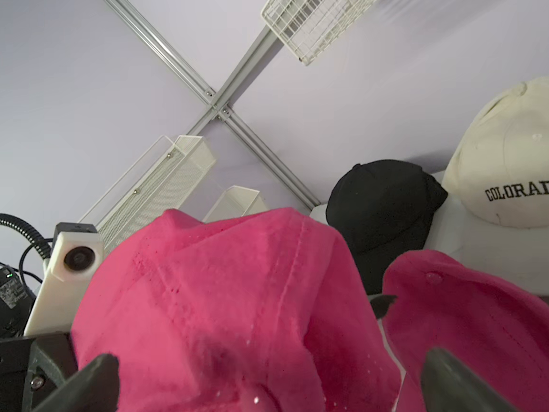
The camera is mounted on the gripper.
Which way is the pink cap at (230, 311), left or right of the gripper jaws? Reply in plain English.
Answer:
Relative to the end effector, the pink cap at (230, 311) falls on the left.
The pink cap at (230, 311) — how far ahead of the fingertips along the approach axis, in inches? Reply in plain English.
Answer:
Ignoring sideways offset, the pink cap at (230, 311) is ahead of the fingertips along the gripper's axis by 0.7 in.
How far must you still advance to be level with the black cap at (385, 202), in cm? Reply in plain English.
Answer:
The forward offset of the black cap at (385, 202) from the gripper's fingertips along the gripper's pointing direction is 37.6 cm.
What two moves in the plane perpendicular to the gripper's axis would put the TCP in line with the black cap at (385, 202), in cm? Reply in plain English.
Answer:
In the end effector's frame, pointing the fingers straight at the black cap at (385, 202) calls for a shift of 18.0 cm to the right and 15.8 cm down.
